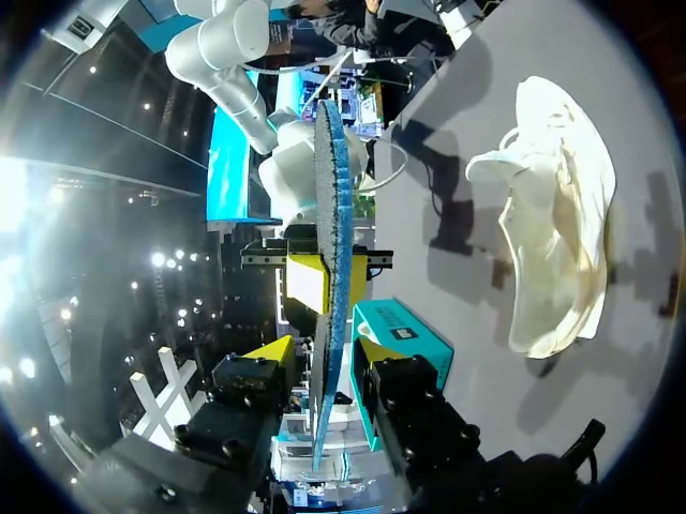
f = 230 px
> Find the distance between point column 160, row 333 and the camera. Round it.
Close to 378 cm.
> From where this photo was taken, how far away is point column 486, row 246? Round it.
About 31 cm from the camera.
> Any idea how far point column 486, row 246 is from point column 197, row 149? Round it.
~599 cm
> Along the viewing direction, how far away is point column 473, row 206? Round it.
Depth: 34 cm.
> Can you tell how much farther the camera is from point column 197, row 149 than from point column 363, row 326? Round it.
Approximately 369 cm.
> What's the spatial distance between point column 446, row 85 and point column 363, row 326? Round it.
approx 66 cm
> Find the distance between point column 218, row 347 and the camera. Round it.
580 cm, roughly.
> From where this photo was taken, how far away is point column 446, row 85? Round it.
I'd estimate 34 cm.
